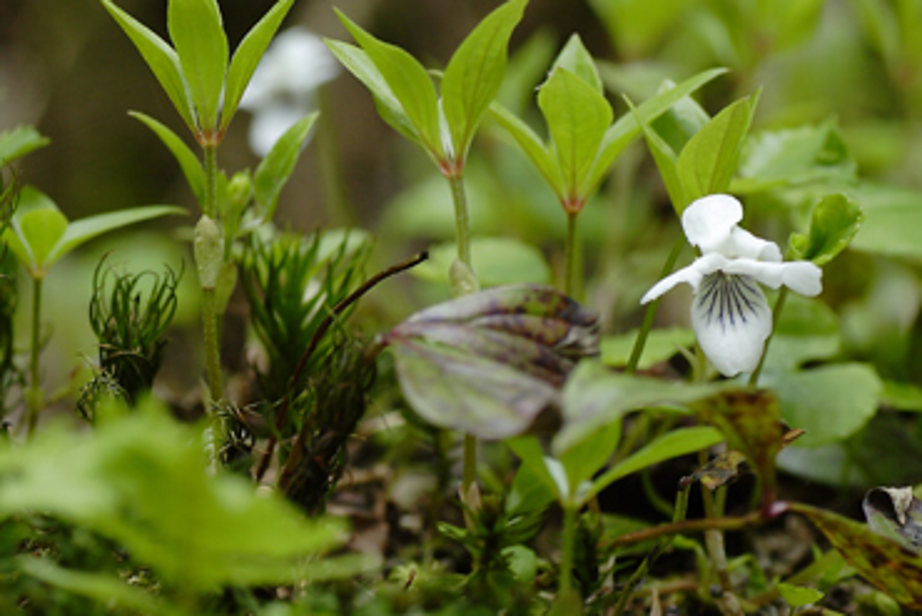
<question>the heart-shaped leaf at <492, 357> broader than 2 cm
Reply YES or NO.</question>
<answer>NO</answer>
